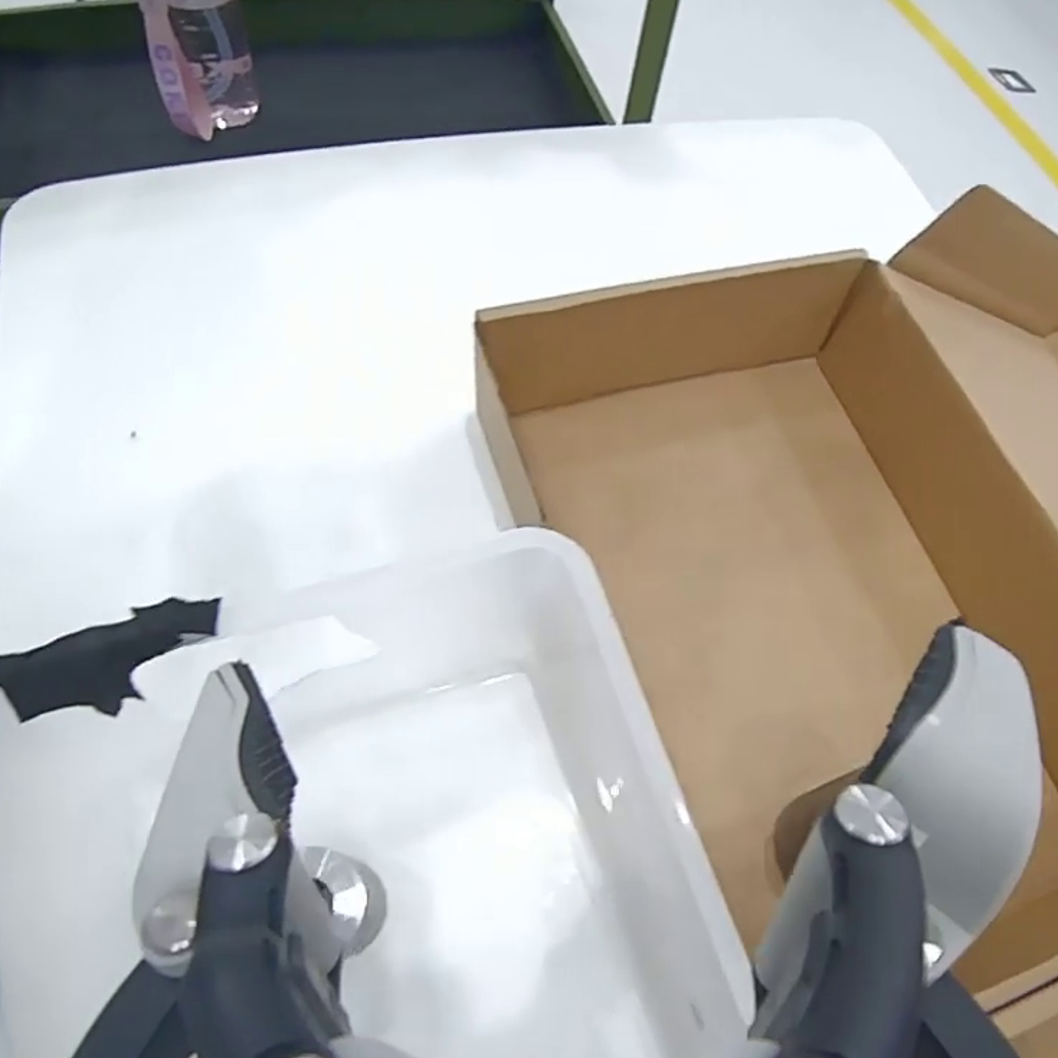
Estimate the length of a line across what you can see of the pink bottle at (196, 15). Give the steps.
True size ≈ 7.1 cm
Endpoints: (168, 21), (242, 7)
Size in the image = √((242 − 168)² + (21 − 7)²) = 75 px
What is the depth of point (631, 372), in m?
0.365
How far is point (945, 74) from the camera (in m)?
1.809
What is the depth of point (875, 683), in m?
0.325
